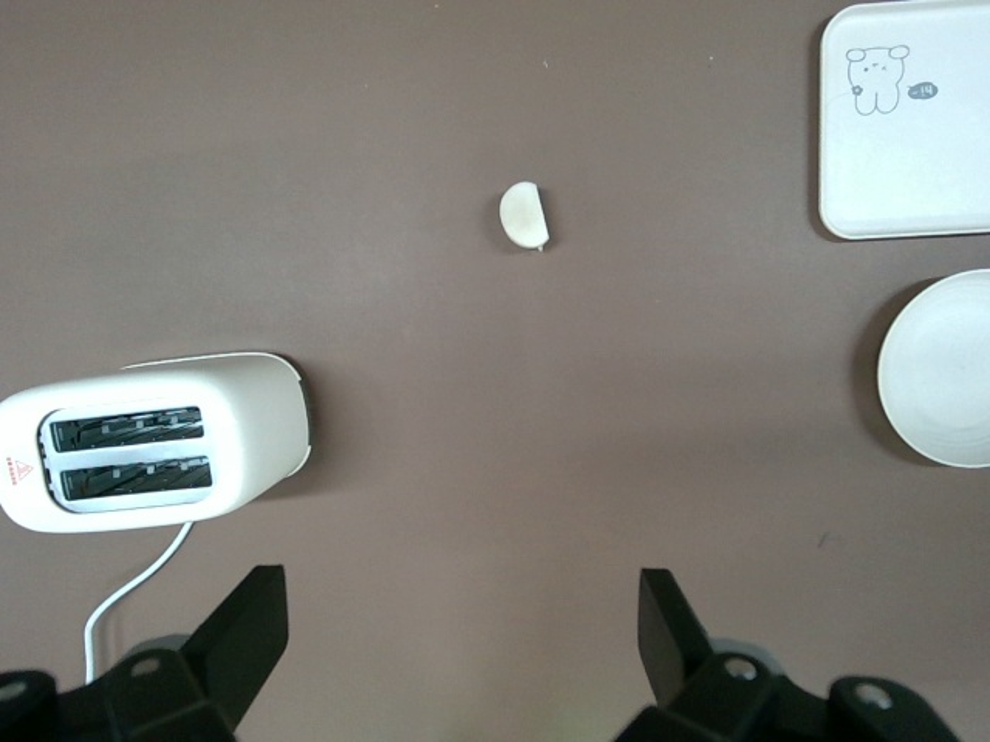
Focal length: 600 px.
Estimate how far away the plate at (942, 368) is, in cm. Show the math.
True size ≈ 18.1 cm
Edge pixels: (933, 283), (933, 459)
Size in the image = 459 - 283 = 176 px
Depth = focal length · true size / size in the image = 600 · 18.1 / 176 = 61.7 cm
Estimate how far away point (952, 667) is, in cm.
65.7
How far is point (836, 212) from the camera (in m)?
0.603
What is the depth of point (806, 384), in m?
0.628
